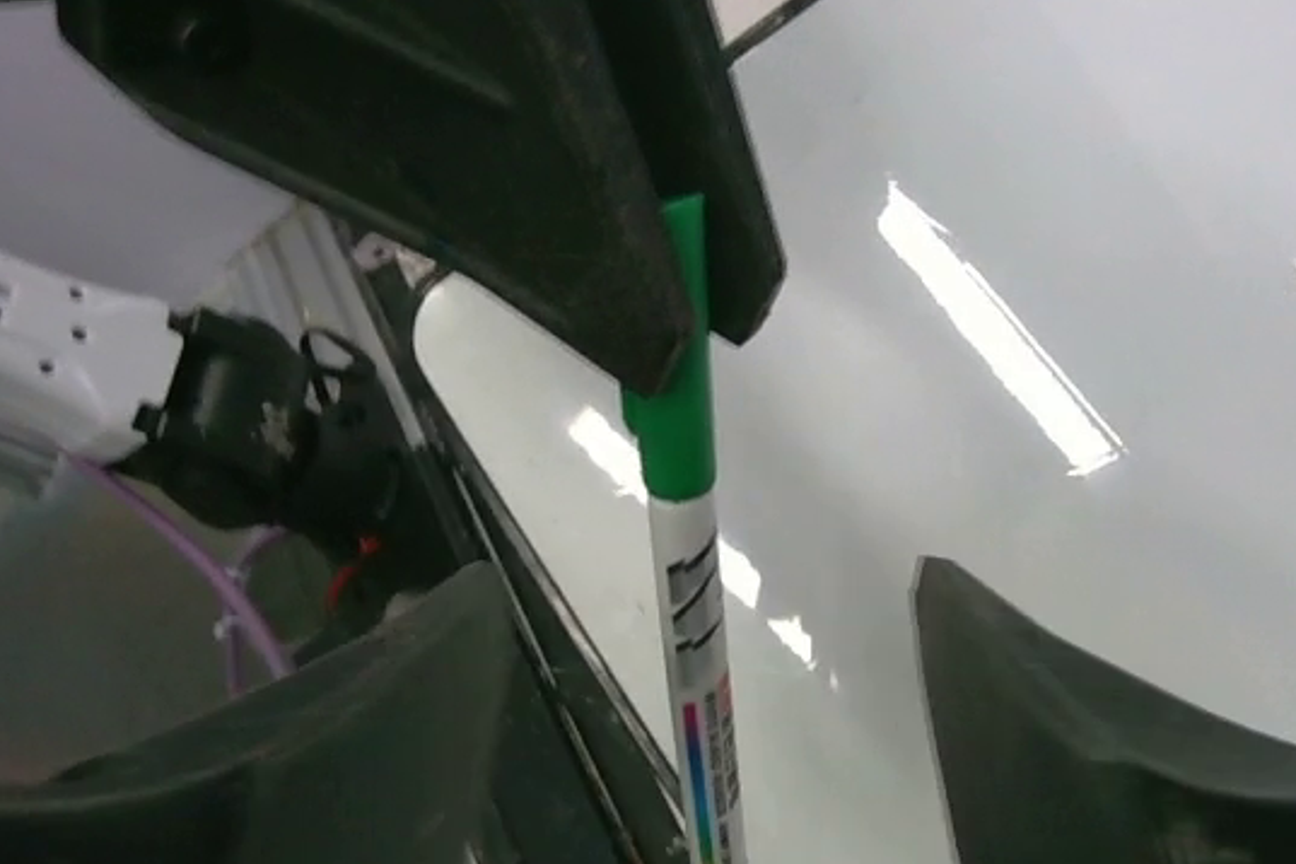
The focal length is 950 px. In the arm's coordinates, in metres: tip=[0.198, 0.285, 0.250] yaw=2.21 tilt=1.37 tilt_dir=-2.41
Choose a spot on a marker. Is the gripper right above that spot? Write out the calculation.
Marker: at (672, 425)
Where the gripper would land: (711, 582)
Gap right in the picture ≈ 0.008 m (as if seen from straight overhead; perspective puts the point's pixel left of the landing spot)
Gap up in the picture ≈ 0.013 m
Picture right, in the arm's axes = (cos(yaw), sin(yaw)) = (cos(2.21), sin(2.21)) = (-0.597, 0.803)
Picture up, in the arm's axes = (-sin(yaw), cos(yaw)) = (-0.803, -0.597)
Move = gap right × picture right + gap up × picture up = 0.008 × (-0.597, 0.803) + 0.013 × (-0.803, -0.597) = (-0.015, -0.001) m
New position = tip + move = (0.198, 0.285) + (-0.015, -0.001) = (0.183, 0.284) m
Distance to move = √((-0.015)² + (-0.001)²) = 0.015 m
Lined up (within 0.02 m)? 0.015 < 0.02, so yes
